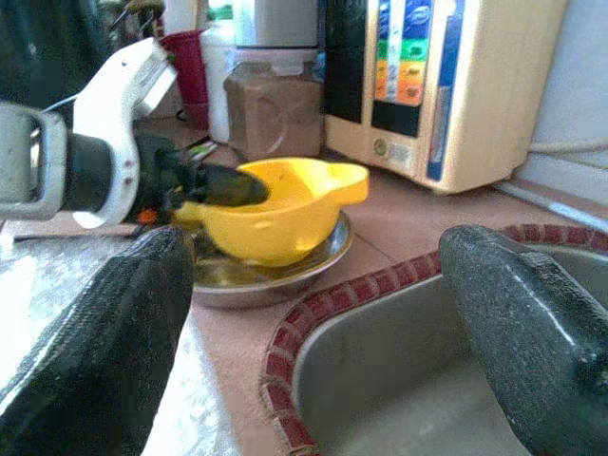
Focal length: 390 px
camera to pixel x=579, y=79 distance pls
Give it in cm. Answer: Depth: 39.1 cm.
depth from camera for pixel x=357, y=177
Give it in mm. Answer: Pixel x=357, y=177 sits about 290 mm away.
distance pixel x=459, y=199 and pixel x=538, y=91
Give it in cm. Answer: Approximately 14.1 cm.
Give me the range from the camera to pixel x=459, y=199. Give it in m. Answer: The depth is 0.407 m.
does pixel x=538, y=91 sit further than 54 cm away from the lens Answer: No.
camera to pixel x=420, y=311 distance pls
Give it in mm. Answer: Estimated at 309 mm.
